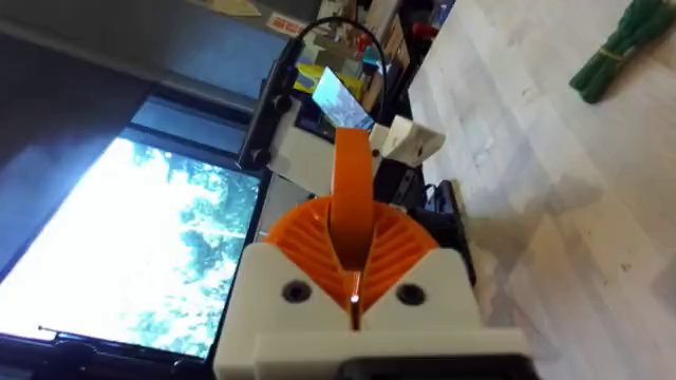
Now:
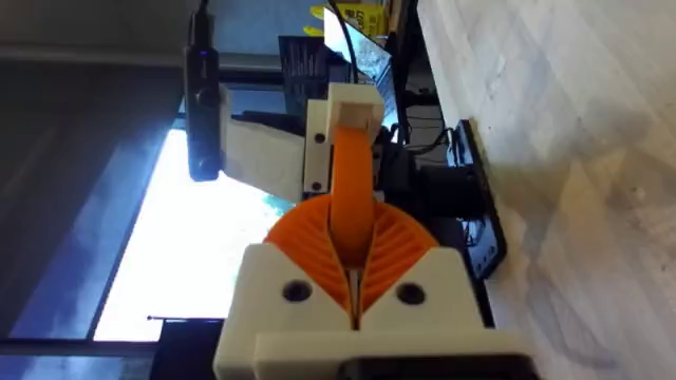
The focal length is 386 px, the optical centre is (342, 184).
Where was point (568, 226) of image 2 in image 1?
[535, 260]
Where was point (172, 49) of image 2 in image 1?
[143, 61]
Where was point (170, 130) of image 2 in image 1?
[116, 138]
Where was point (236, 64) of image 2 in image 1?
[206, 94]
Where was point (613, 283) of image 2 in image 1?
[567, 297]
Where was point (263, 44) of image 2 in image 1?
[236, 82]
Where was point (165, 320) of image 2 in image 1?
[58, 333]
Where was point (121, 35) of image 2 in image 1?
[94, 33]
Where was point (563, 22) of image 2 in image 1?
[547, 121]
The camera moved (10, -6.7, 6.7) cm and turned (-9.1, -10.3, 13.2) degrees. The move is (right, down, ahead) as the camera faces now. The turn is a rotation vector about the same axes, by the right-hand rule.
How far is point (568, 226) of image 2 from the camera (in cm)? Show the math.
Same point in image 1: (535, 260)
Lens distortion: small
With the camera's turn undone = (535, 260) rotated by (9.1, 10.3, -13.2) degrees = (635, 144)
Parallax in y = 144 − 226 = -82 px
Pixels from centre = 144 − 184 = -40 px
Depth = (focal length × move down − pixels from centre × move ahead) / parallax = (386 × (-6.7) − (-40) × 6.7) / (-82) = (-2586.2 − (-268)) / (-82) = -2318.2 / (-82) = 28.3 cm
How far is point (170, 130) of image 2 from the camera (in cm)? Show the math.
Same point in image 1: (116, 138)
Lens distortion: small
With the camera's turn undone = (116, 138) rotated by (9.1, 10.3, -13.2) degrees = (186, 124)
Parallax in x = 186 − 170 = 16 px
Pixels from centre = 186 − 342 = -156 px
Depth = (focal length × move right − pixels from centre × move ahead) / parallax = (386 × 10 − (-156) × 6.7) / 16 = (3860 − (-1045.2)) / 16 = 4905.2 / 16 = 306.6 cm
